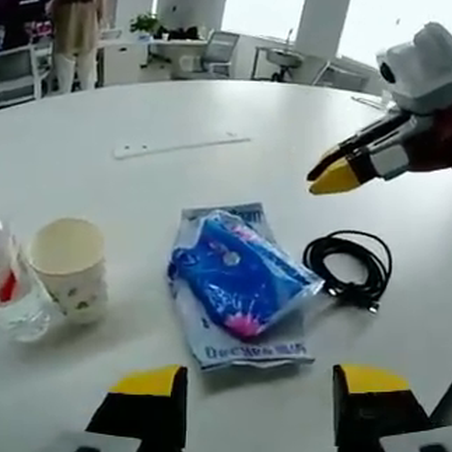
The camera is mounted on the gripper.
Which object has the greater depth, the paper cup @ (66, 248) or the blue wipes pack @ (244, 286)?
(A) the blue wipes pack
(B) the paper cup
A
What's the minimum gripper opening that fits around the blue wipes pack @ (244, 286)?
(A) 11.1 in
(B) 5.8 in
B
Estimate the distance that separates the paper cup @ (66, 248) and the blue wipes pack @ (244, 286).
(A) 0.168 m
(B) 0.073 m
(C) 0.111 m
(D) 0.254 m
A
